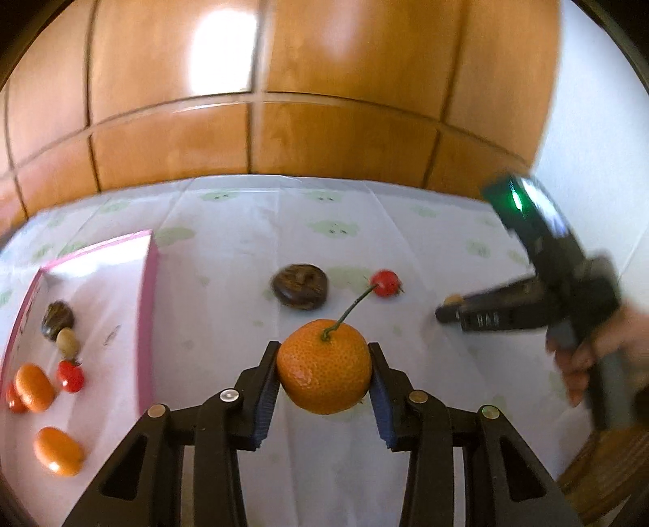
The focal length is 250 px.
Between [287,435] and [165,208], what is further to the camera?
[165,208]

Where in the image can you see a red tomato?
[70,374]

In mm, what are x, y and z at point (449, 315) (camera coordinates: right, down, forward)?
(118, 31, 210)

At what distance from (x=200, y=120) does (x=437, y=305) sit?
0.49m

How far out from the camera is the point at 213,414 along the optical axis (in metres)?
0.06

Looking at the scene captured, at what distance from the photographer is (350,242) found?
0.995 feet

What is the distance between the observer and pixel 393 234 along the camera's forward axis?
33.2cm

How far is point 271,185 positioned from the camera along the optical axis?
0.40 metres

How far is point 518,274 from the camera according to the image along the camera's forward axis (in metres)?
0.32

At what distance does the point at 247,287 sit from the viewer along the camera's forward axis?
8.76 inches

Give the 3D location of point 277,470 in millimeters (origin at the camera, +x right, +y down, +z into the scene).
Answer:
(-27, 112, 115)

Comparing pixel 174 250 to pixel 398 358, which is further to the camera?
pixel 174 250

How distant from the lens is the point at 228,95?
329mm

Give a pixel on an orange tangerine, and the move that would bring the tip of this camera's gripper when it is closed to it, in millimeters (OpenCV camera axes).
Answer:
(324, 365), offset (1, -5, -43)

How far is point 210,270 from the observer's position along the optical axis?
23.2 centimetres

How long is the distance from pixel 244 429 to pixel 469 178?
67.1 centimetres

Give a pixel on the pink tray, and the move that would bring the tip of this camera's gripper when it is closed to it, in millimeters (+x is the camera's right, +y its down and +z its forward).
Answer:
[146, 320], offset (-140, -5, 30)

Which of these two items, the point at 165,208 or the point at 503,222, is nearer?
the point at 503,222

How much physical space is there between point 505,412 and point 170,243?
38.9cm

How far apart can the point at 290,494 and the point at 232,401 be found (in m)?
0.09
